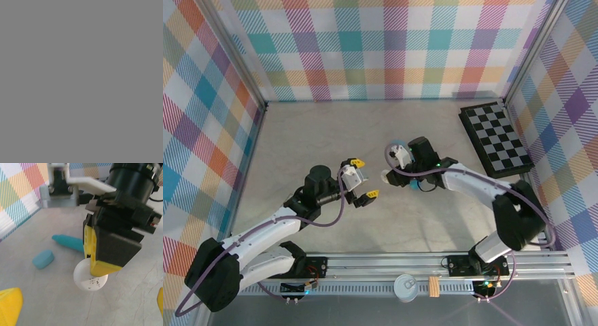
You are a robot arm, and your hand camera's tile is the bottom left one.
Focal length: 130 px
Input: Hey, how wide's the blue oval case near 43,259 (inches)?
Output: About 1.6 inches
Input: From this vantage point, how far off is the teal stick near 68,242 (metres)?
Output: About 0.381 metres
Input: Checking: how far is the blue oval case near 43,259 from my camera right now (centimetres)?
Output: About 36.1 centimetres
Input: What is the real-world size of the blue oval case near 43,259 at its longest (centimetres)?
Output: About 5.8 centimetres
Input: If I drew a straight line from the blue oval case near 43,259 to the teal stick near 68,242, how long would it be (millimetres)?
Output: About 83 millimetres
